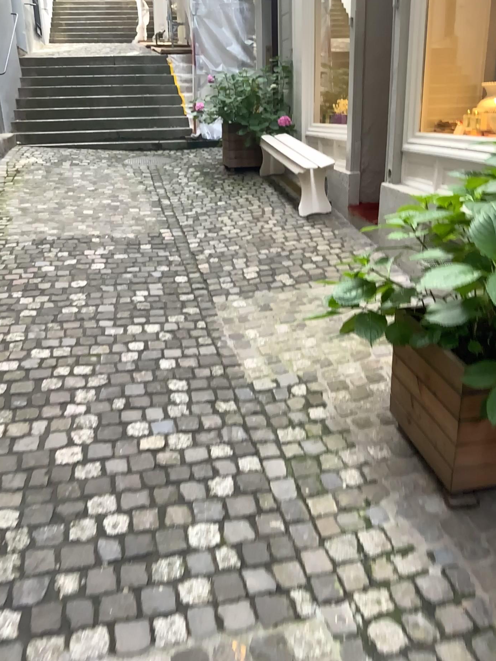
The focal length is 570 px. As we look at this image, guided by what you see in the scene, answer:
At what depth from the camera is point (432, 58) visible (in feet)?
12.0

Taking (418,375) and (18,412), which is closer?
(418,375)

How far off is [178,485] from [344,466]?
628 millimetres

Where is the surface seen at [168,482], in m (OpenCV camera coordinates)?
(-0.29, 0.56, 2.11)

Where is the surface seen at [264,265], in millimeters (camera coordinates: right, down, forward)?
(115, -456, 4043)

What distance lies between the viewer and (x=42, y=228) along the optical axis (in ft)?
15.3

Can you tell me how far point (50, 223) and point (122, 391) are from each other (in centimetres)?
267

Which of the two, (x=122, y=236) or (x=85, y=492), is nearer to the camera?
(x=85, y=492)

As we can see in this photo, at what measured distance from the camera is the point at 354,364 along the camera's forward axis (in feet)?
9.39

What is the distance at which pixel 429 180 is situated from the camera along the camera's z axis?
3549 millimetres

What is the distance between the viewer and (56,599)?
165 cm

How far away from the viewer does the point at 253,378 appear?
278 cm

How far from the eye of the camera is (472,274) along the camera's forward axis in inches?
55.4

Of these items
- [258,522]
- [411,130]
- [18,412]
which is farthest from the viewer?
[411,130]

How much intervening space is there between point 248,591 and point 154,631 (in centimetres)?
29

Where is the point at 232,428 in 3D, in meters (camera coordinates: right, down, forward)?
(-0.07, 0.42, 2.43)

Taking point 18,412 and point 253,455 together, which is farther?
point 18,412

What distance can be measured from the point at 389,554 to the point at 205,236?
10.8 feet

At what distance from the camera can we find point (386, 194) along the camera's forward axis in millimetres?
3970

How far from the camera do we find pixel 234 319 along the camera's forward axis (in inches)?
132

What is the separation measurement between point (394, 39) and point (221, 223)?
1.98 m

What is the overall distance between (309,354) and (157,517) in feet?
4.27

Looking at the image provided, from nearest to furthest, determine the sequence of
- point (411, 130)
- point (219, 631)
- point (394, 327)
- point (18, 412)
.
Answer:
point (219, 631)
point (394, 327)
point (18, 412)
point (411, 130)
